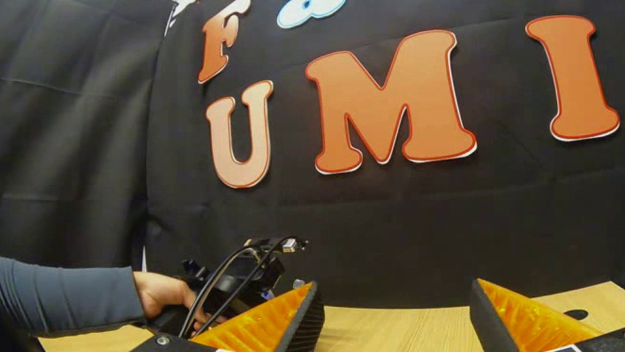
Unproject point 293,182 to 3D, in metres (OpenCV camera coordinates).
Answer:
(-0.046, 0.018, 0.728)

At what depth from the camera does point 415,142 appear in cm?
55.4

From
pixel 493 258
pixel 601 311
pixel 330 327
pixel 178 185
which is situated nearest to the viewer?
pixel 601 311

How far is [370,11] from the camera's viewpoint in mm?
618

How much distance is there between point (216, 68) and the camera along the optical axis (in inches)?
36.54

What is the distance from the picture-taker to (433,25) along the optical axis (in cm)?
53.0

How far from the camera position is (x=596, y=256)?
1.179 ft

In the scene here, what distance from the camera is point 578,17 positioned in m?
0.34

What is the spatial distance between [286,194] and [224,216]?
257 mm

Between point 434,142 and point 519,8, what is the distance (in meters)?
0.38

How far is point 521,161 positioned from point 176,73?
1.17 meters

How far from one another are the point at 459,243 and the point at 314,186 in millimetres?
346

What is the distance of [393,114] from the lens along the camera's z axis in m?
0.58

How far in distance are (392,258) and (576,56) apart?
1.957 feet

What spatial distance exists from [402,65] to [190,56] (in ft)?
2.80

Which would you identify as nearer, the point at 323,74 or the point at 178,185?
the point at 323,74

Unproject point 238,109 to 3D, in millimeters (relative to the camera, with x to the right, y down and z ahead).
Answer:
(-221, -209, 845)

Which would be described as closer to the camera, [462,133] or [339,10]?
[462,133]

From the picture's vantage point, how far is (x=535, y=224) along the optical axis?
43.1 cm

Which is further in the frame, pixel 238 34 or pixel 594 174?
pixel 238 34

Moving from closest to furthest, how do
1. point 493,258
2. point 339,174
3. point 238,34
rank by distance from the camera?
1. point 493,258
2. point 339,174
3. point 238,34

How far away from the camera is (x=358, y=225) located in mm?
634

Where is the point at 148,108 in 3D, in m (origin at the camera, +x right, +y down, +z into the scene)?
(-0.666, -0.271, 1.041)
